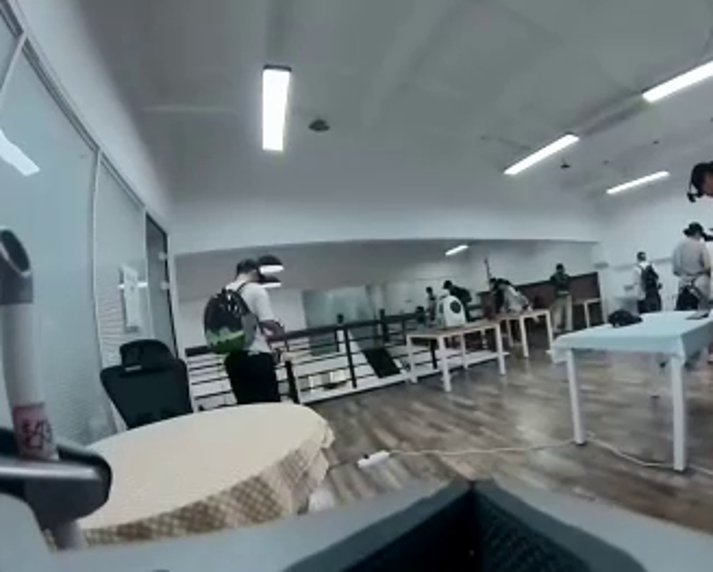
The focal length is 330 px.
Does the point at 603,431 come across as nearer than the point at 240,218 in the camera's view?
Yes

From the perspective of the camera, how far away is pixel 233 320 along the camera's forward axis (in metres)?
2.366

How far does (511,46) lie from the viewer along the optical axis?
2.765m

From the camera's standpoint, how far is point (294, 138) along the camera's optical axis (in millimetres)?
4482

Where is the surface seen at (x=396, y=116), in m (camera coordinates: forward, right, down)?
(4.097, 0.412, -2.207)

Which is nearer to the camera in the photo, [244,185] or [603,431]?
[603,431]

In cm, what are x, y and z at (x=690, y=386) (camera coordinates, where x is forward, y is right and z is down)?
(182.8, 292.5, 88.5)

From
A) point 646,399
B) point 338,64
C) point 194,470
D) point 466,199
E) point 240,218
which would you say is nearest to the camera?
point 194,470

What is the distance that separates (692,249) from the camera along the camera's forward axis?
2314 mm

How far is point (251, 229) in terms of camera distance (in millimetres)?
4254

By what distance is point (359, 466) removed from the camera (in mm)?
2191

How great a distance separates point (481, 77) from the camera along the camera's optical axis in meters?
3.279

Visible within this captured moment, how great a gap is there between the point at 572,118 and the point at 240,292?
4.679m

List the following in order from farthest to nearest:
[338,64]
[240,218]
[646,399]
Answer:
[240,218] > [338,64] > [646,399]

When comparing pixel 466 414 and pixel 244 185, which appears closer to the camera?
pixel 466 414

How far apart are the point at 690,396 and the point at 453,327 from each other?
267.3cm

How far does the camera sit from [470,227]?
5004 millimetres

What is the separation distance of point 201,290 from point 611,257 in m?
7.212

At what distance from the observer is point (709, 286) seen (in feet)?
6.999

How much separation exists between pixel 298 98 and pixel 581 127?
3.908 metres

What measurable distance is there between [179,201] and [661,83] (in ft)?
17.526

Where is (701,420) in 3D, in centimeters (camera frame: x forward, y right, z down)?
(126.6, 224.5, 91.0)

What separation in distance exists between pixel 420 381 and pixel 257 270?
113.72 inches
